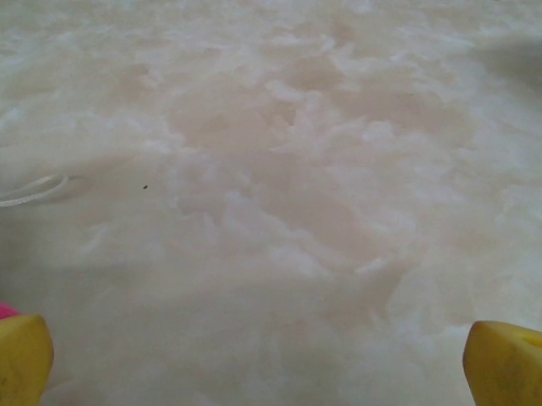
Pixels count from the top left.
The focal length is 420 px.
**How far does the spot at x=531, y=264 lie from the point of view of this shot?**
18.0 centimetres, roughly.

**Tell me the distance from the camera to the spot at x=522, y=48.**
Depth: 28.4 centimetres.

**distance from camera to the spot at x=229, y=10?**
Looks like 30.6 centimetres.

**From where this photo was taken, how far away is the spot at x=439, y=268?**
I'd estimate 17.7 centimetres.

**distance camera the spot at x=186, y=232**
It's 18.3 centimetres away.

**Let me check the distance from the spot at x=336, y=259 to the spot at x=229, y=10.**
Looks like 22.0 centimetres.

